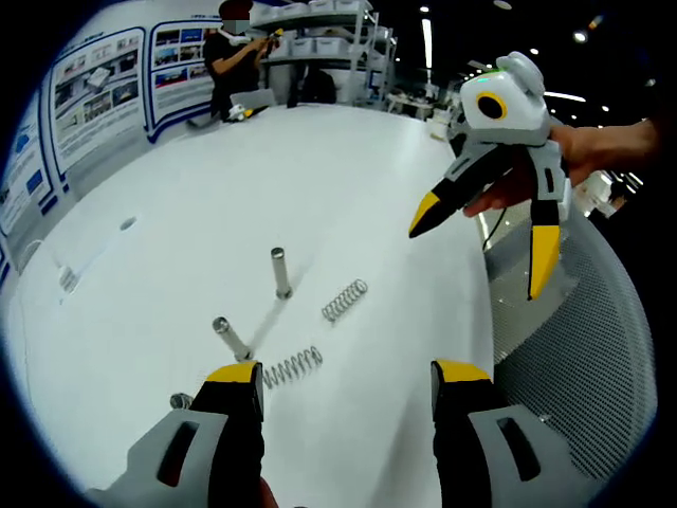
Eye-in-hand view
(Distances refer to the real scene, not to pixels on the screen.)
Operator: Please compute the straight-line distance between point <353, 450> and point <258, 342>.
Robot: 12.1 centimeters
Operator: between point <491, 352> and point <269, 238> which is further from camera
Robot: point <269, 238>
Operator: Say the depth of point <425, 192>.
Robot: 41.4 centimeters
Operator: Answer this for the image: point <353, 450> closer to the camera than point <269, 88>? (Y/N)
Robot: Y
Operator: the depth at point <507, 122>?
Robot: 11.8 centimeters
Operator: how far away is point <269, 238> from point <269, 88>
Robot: 312.8 centimeters
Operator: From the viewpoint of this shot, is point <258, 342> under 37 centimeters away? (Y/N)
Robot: Y
